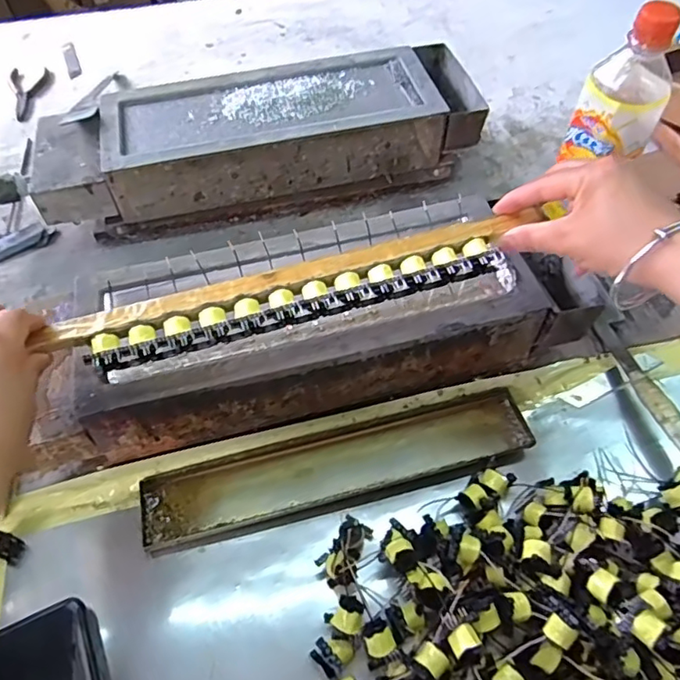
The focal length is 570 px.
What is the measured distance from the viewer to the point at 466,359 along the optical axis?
44.3 centimetres

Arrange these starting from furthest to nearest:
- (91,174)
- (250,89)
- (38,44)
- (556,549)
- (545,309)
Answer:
(38,44) > (250,89) > (91,174) > (545,309) > (556,549)

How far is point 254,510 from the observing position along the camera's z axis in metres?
0.427

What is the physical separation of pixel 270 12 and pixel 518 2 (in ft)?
1.279

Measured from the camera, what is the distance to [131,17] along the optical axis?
892 mm

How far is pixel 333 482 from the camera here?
0.438m

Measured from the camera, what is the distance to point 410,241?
396 mm

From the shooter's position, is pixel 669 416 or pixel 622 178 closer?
pixel 622 178

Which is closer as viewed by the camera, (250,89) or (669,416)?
(669,416)

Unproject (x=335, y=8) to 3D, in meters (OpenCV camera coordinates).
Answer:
(-0.007, -0.526, 0.904)

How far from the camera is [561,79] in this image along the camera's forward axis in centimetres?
76.5

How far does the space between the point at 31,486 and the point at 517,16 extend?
907 mm

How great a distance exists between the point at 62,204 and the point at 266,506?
43.8cm

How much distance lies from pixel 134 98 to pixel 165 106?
36 millimetres

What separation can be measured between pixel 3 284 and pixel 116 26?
20.34 inches

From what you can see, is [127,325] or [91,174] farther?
[91,174]

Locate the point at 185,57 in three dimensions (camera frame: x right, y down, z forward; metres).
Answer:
(-0.223, -0.409, 0.825)

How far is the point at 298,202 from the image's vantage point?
63.3 cm

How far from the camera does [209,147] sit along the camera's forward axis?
54.2 centimetres

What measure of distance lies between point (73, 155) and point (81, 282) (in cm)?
18.9

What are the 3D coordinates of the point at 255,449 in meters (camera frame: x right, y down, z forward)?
(-0.067, 0.087, 0.451)

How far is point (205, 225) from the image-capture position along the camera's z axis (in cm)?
62.1

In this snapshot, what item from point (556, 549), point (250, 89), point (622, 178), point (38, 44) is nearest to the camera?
point (622, 178)
